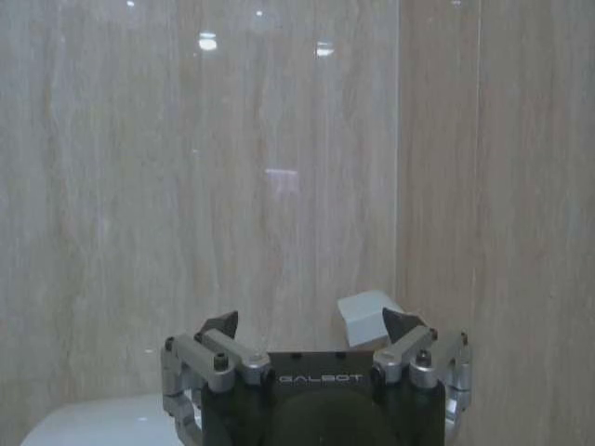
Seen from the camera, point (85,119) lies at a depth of 58.2 cm.
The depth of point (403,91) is 63.4 cm.
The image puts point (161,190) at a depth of 60.1 cm.
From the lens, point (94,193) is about 58.6 cm away.
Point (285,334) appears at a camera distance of 63.9 cm.
